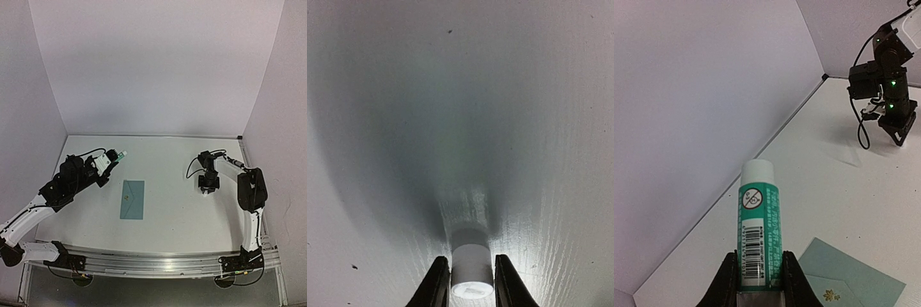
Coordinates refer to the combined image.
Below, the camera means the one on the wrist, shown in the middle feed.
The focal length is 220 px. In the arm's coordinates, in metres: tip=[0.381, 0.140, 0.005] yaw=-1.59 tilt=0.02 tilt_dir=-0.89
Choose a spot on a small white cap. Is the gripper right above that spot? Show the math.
Small white cap: pixel (470, 256)
Where the gripper would land: (471, 265)
Offset right in the picture: about 0.000 m
Offset up in the picture: about 0.012 m
Picture right, in the arm's axes = (cos(yaw), sin(yaw)) = (cos(-1.59), sin(-1.59)) = (-0.019, -1.000)
Picture up, in the arm's axes = (-sin(yaw), cos(yaw)) = (1.000, -0.019)
Move = offset right * picture right + offset up * picture up = 0.000 * (-0.019, -1.000) + 0.012 * (1.000, -0.019) = (0.012, 0.000) m
New position = tip + move = (0.381, 0.140) + (0.012, 0.000) = (0.393, 0.140) m
Length of the move = sqrt(0.012^2 + 0.000^2) = 0.012 m
Lined up (within 0.02 m)? 0.012 < 0.02, so yes
